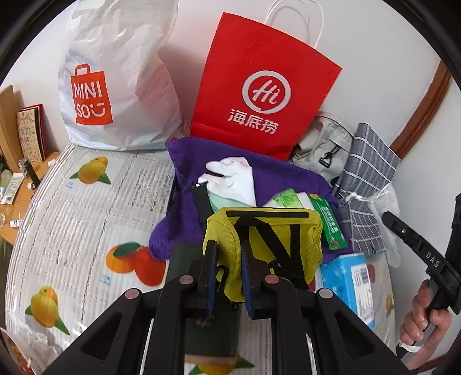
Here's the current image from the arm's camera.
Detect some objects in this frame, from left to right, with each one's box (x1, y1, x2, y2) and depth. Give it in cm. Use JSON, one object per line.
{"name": "purple towel", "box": [149, 136, 352, 263], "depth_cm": 29.6}
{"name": "red paper bag", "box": [190, 13, 341, 160], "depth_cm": 25.2}
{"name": "white glove", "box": [198, 157, 256, 207], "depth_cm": 27.4}
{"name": "green snack packet", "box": [272, 188, 303, 208], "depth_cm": 28.9}
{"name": "gray backpack", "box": [292, 112, 357, 186], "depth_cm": 36.9}
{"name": "green snack packet", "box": [308, 194, 348, 250], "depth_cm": 27.3}
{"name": "blue white package", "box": [321, 253, 375, 328], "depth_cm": 21.6}
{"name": "gray plaid bag", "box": [333, 123, 400, 255], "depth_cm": 31.5}

